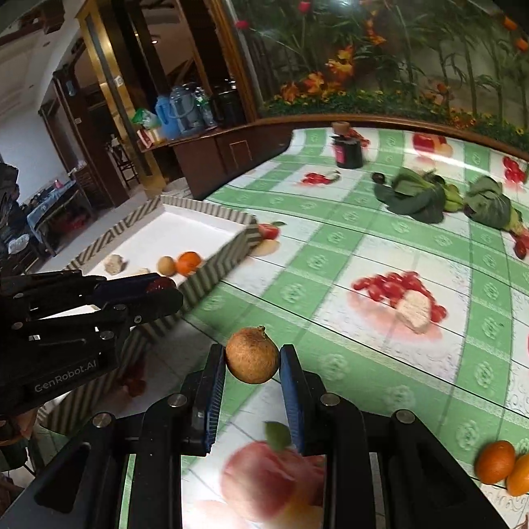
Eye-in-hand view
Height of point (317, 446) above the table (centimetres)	9.9
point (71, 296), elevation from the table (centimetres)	10.4
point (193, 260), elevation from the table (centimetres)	2.2
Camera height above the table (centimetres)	18.0
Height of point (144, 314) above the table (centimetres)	8.0
